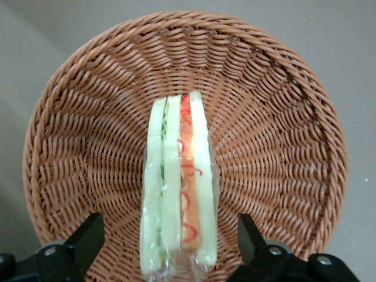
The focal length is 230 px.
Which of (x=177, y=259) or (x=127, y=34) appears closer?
(x=177, y=259)

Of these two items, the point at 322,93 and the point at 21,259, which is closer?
the point at 322,93

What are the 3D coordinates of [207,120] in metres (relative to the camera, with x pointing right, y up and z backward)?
(0.019, 0.024, -0.238)

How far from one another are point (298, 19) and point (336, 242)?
0.858 feet

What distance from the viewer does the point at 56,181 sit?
0.224m

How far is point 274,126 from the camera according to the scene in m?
0.241

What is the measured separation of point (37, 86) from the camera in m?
0.249

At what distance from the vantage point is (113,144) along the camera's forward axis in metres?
0.244

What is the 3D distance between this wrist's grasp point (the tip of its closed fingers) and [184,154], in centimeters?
4.6

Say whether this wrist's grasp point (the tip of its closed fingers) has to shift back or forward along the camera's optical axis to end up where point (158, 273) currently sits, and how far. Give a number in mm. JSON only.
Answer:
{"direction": "back", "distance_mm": 30}

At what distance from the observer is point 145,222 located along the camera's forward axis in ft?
0.481

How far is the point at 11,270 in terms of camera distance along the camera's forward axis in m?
0.098

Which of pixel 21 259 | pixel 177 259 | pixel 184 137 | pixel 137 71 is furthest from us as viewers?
pixel 21 259

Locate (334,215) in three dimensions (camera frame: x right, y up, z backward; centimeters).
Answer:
(13.4, -6.6, -20.9)

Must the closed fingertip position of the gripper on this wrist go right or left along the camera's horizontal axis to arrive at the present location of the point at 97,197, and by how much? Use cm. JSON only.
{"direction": "left", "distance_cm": 9.0}

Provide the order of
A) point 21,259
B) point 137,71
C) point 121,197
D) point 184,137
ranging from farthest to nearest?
1. point 21,259
2. point 121,197
3. point 137,71
4. point 184,137

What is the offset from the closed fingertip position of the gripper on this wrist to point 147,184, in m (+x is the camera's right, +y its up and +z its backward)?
(-0.019, 0.023, -0.001)

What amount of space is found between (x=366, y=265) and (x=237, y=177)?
0.203 m

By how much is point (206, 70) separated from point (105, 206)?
0.184 meters

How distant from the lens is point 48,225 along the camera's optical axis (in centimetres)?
21.4

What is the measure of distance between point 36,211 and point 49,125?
0.080 meters

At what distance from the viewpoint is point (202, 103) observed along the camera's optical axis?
207 millimetres

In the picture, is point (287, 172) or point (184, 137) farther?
point (287, 172)

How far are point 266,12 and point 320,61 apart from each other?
0.079 metres

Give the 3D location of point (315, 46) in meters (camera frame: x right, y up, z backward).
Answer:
(0.137, 0.106, -0.246)

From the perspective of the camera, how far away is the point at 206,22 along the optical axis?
0.612ft

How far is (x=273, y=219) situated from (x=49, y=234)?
0.746ft
